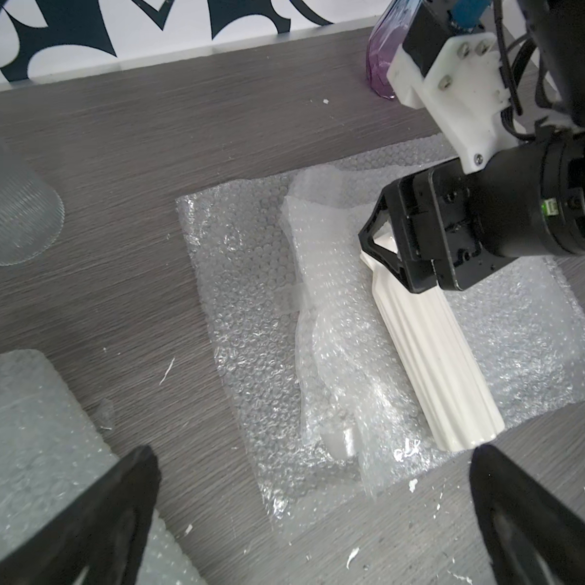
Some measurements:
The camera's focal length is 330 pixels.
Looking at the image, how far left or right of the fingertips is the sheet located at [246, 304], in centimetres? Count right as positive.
-6.1
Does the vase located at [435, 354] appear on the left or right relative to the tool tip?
right
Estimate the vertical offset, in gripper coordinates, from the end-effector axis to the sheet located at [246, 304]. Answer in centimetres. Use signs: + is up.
-7.6
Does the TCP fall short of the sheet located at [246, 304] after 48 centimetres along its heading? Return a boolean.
False
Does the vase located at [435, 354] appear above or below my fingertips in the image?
Above
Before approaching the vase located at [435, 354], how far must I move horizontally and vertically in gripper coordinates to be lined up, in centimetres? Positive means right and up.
10.9, -9.3
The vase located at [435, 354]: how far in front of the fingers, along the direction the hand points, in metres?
0.163
